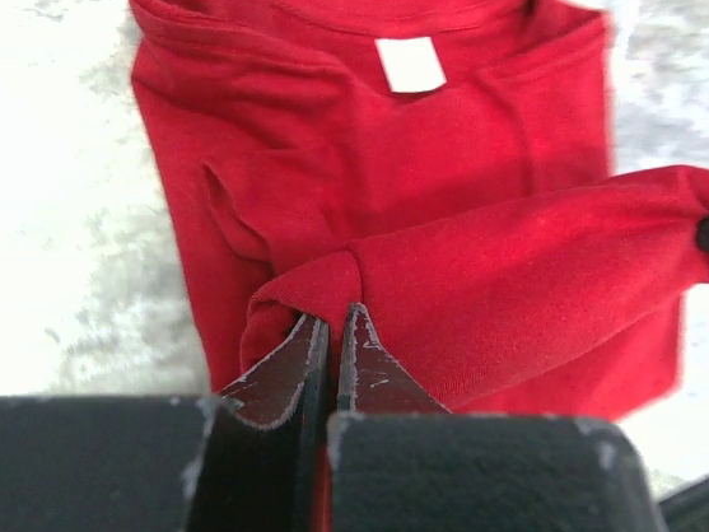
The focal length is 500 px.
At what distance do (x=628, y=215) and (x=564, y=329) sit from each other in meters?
0.056

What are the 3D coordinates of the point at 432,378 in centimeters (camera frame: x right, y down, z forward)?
(2.4, 3.4, 15.2)

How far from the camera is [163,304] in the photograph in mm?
182

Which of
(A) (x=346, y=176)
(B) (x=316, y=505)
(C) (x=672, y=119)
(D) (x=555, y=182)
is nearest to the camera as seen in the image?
(B) (x=316, y=505)

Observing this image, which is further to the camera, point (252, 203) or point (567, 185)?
point (567, 185)

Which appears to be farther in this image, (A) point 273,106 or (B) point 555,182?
(B) point 555,182

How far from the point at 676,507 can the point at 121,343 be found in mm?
416

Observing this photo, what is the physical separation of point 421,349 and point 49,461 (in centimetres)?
13.0

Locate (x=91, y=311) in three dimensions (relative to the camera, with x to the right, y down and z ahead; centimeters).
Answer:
(-9.0, 1.5, 17.0)

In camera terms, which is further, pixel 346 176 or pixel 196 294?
pixel 346 176

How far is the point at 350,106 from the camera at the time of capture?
19.9 centimetres

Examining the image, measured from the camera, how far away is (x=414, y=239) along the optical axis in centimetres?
16.5

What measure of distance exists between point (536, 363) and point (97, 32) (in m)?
0.185

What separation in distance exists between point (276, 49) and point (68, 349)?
12.6 cm

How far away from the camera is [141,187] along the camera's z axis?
17.5cm

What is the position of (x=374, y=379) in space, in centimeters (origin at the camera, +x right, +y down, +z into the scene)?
(0.4, 2.0, 8.7)

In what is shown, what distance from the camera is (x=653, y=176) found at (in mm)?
194

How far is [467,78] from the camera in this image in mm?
236

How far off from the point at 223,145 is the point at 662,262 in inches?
6.82

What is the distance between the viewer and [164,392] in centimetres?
18.4

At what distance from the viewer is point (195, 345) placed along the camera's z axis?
18.9cm

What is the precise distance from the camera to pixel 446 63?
0.231m

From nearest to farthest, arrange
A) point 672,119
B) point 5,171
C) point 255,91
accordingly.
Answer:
1. point 5,171
2. point 255,91
3. point 672,119
